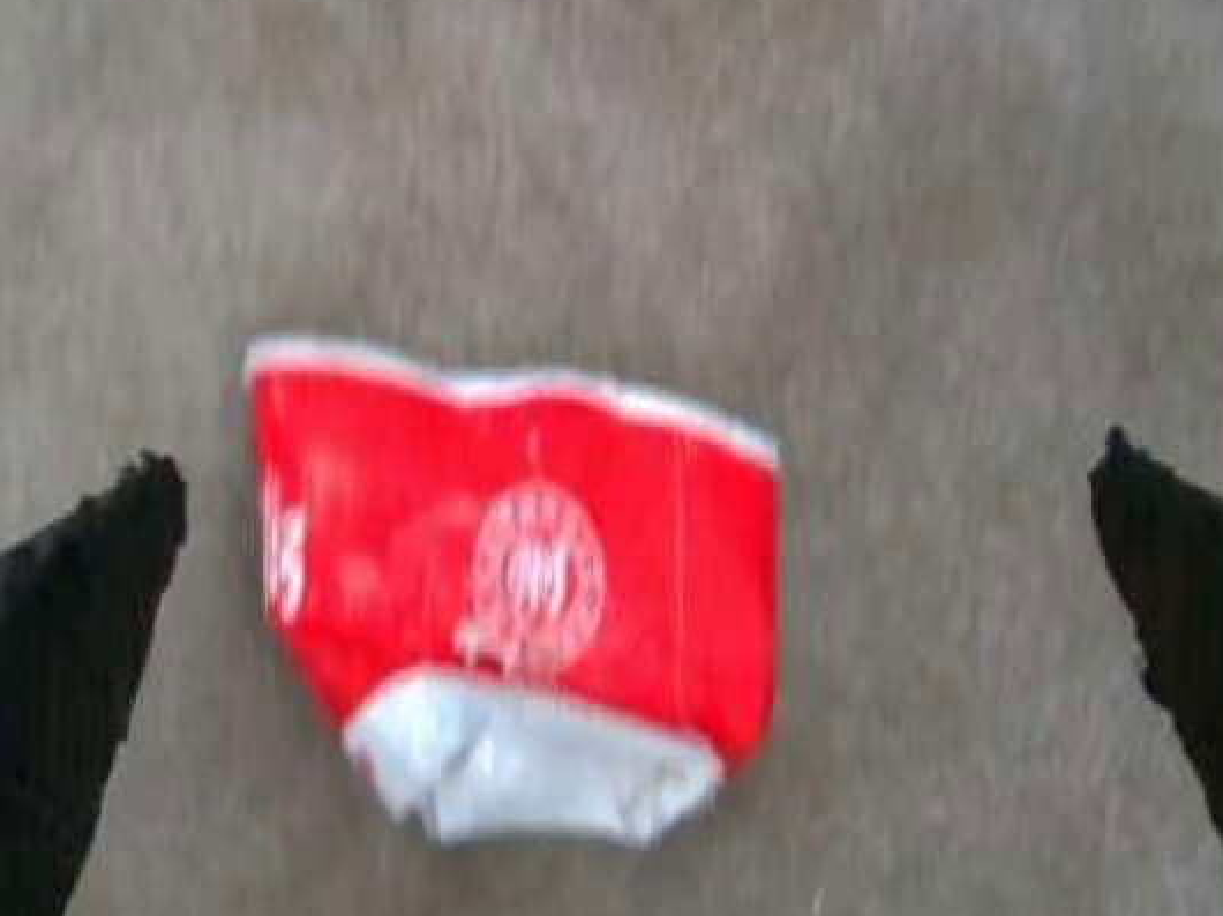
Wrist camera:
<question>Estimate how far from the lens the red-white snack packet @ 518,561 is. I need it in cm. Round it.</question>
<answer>31 centimetres</answer>
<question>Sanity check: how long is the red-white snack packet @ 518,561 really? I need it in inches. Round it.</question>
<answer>6 inches</answer>
